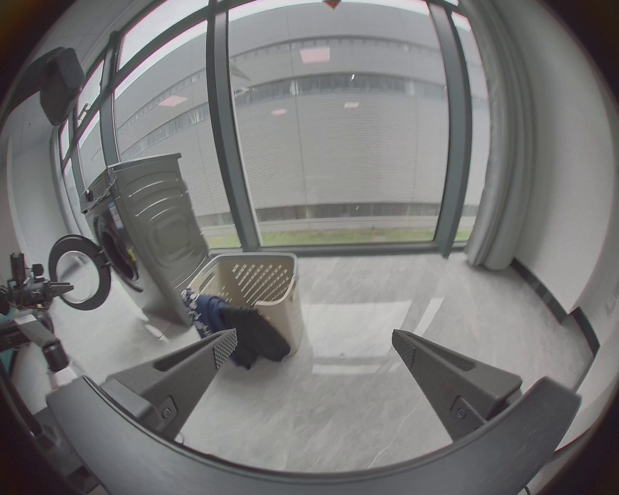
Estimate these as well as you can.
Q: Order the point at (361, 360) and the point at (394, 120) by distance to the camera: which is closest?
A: the point at (361, 360)
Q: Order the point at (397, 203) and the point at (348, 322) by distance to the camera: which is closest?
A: the point at (348, 322)
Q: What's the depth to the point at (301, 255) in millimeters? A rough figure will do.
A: 1254 mm
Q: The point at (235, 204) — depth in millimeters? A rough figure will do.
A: 1015 mm
